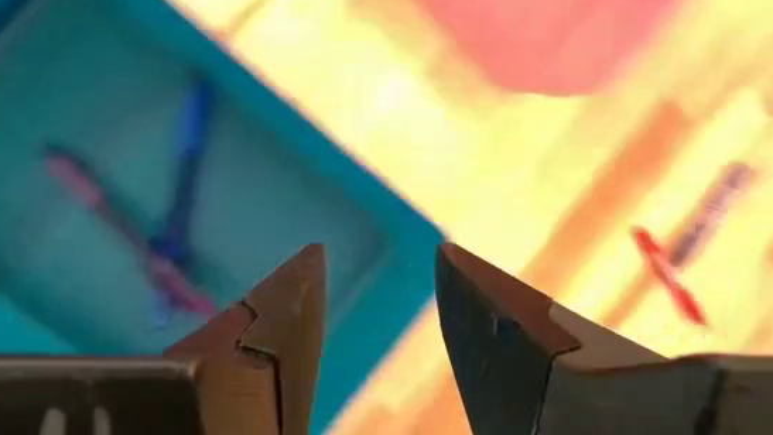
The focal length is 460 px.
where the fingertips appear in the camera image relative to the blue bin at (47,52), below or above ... Below
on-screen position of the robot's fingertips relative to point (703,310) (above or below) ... Above
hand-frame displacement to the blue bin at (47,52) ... Left: 168 mm, up: 40 mm, forward: 150 mm
